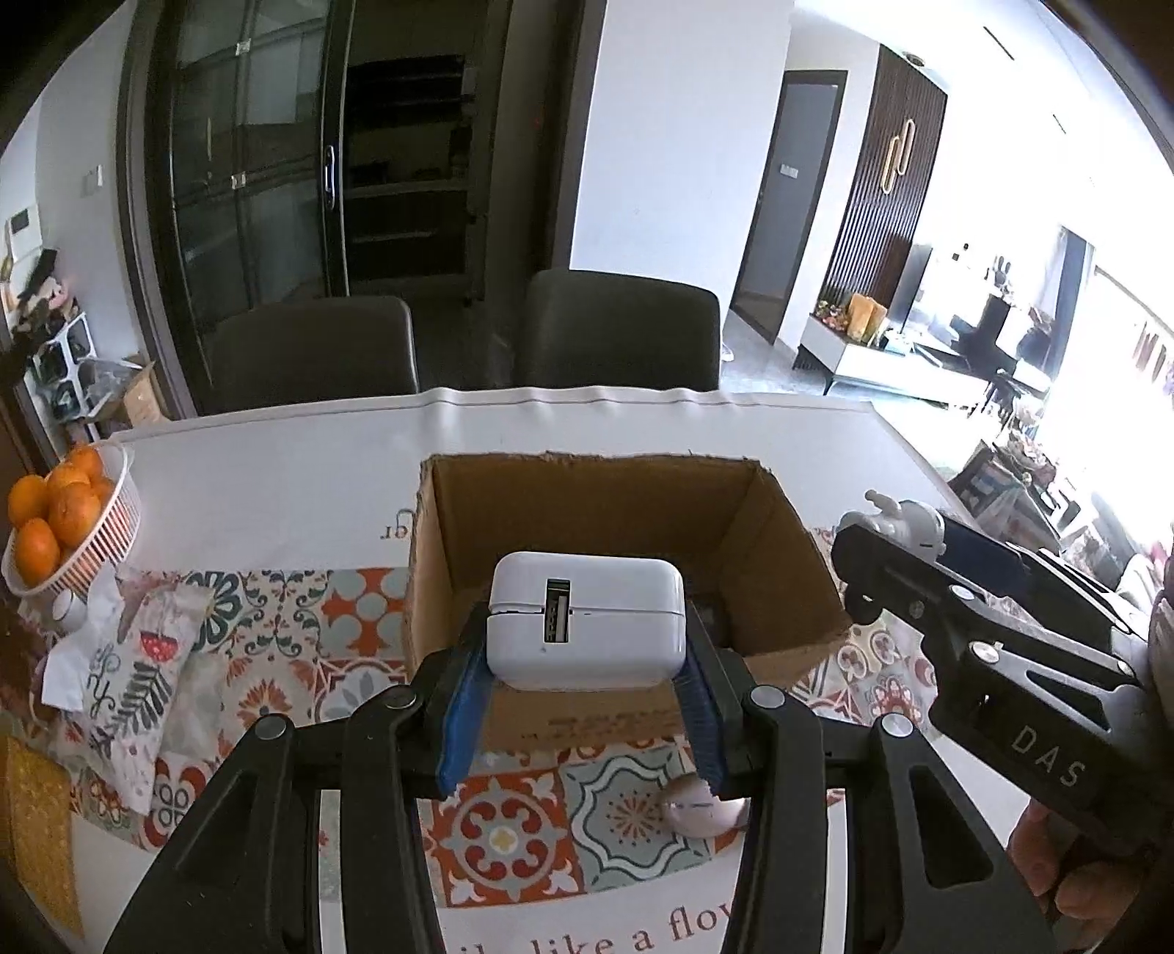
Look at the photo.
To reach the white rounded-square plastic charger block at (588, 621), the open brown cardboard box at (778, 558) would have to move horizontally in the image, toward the left.
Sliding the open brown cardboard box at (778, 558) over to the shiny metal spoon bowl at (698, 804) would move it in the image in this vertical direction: down.
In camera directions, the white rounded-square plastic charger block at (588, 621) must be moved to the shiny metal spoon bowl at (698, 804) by 77 millimeters right, 181 millimeters down and 156 millimeters forward.
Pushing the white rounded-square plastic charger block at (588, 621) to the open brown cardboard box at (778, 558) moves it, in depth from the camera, farther
